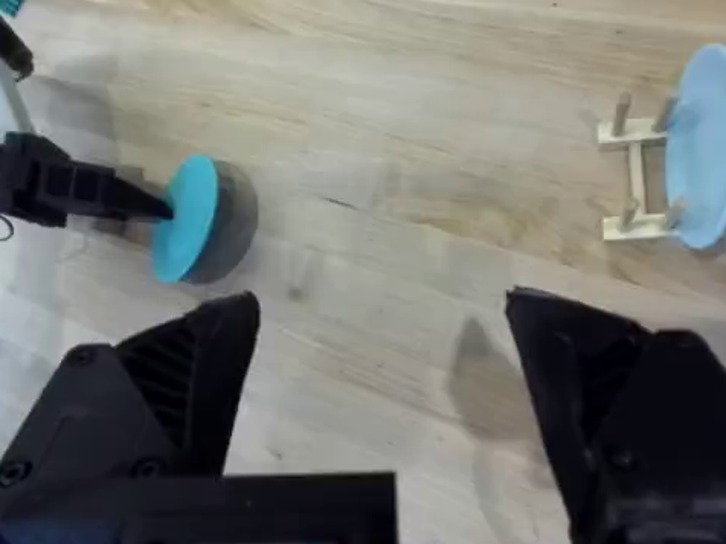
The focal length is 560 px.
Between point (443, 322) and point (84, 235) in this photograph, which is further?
point (84, 235)

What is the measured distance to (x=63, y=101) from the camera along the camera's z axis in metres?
0.598

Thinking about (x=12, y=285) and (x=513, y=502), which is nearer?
(x=513, y=502)

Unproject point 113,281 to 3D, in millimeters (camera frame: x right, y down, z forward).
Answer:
(-238, 9, 540)

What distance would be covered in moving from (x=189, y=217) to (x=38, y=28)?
1.122 ft

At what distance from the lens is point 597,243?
1.272 feet

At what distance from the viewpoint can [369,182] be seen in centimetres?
45.8

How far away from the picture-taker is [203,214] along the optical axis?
47.1cm

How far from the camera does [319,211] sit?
0.470m

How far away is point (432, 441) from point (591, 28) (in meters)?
0.330

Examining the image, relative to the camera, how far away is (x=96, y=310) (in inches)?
21.33

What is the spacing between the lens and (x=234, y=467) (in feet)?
1.532

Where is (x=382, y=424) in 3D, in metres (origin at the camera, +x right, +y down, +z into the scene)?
(0.015, 0.116, 0.426)

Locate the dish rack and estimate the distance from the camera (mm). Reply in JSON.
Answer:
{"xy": [635, 172], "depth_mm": 377}

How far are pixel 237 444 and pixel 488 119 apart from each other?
333mm

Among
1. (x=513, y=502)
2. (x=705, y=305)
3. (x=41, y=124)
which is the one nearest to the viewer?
(x=705, y=305)

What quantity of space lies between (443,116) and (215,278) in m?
0.240

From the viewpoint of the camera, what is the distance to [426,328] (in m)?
0.424
